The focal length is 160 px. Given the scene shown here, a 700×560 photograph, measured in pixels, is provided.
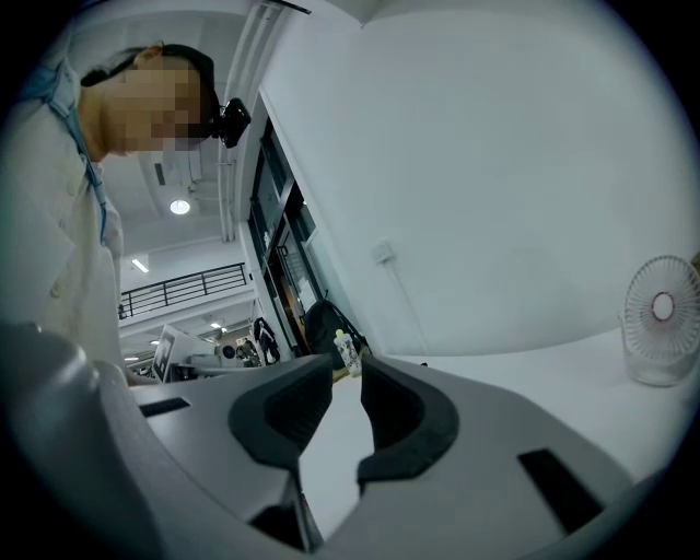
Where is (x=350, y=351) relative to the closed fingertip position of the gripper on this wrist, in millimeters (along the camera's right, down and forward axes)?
(24, 314, 647)

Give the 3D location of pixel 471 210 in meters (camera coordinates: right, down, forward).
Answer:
(0.408, -0.213, 0.443)

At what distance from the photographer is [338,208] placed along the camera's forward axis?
93.8 centimetres

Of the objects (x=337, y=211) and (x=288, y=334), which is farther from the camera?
(x=288, y=334)

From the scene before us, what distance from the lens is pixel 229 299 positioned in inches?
169.01

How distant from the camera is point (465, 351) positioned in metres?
0.540

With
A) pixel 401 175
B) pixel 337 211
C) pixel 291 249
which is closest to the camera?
pixel 401 175

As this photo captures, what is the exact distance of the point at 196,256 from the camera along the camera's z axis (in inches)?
159.03

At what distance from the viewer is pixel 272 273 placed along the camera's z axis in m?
3.413

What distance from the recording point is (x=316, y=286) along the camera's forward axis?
1.994 m

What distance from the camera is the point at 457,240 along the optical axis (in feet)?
1.650

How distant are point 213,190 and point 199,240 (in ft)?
6.120

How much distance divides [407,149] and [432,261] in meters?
0.462

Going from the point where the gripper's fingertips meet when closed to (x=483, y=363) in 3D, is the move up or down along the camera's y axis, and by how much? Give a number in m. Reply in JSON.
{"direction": "down", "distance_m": 0.217}

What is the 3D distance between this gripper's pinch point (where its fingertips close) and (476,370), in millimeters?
534

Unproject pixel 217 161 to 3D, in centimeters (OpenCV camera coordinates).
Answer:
(-309.7, -273.1, 284.5)

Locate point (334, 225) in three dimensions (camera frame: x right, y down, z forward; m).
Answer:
(-0.081, -0.313, 1.008)

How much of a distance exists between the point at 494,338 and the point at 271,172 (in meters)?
3.182

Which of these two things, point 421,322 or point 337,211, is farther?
point 337,211

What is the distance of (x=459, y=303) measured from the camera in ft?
1.770

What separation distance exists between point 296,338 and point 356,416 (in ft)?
9.925

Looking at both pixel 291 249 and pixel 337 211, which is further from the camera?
pixel 291 249

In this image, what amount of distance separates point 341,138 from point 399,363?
42.41 inches

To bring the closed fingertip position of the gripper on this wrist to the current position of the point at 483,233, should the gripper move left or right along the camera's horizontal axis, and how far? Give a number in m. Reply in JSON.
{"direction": "right", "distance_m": 0.446}

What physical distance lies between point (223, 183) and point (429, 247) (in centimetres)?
488.3

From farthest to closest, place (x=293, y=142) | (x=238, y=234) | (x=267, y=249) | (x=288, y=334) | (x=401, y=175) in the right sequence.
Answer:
(x=238, y=234), (x=288, y=334), (x=267, y=249), (x=293, y=142), (x=401, y=175)

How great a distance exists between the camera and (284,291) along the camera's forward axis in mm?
3346
